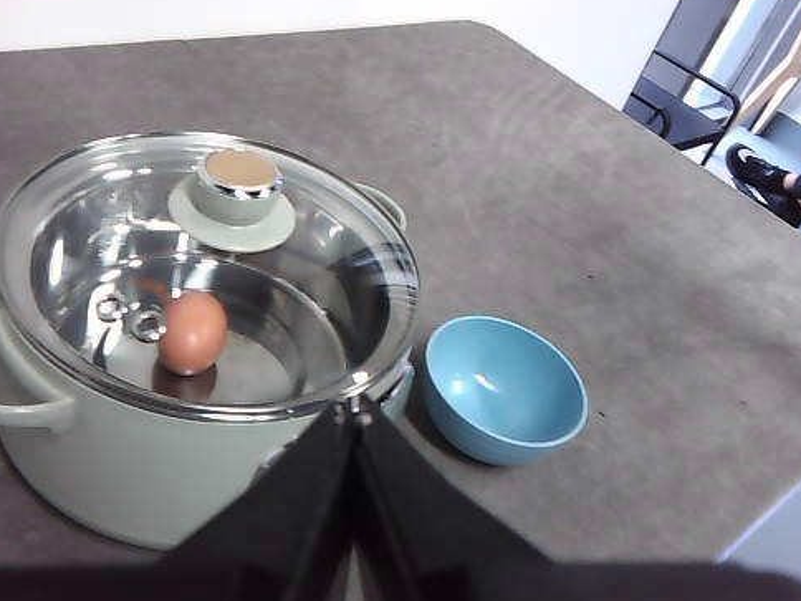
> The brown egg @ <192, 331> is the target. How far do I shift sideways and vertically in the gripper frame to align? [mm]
99mm left / 131mm down.
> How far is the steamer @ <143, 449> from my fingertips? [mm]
Approx. 252mm.
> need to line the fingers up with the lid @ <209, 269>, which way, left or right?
Left.
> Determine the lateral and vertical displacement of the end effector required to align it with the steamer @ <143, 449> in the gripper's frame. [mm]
99mm left / 134mm down.
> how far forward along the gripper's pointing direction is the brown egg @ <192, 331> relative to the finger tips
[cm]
Approx. 31.2cm.
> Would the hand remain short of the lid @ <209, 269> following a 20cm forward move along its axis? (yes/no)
Yes.
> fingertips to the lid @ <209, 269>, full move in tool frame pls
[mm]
100mm left / 115mm down / 382mm forward.
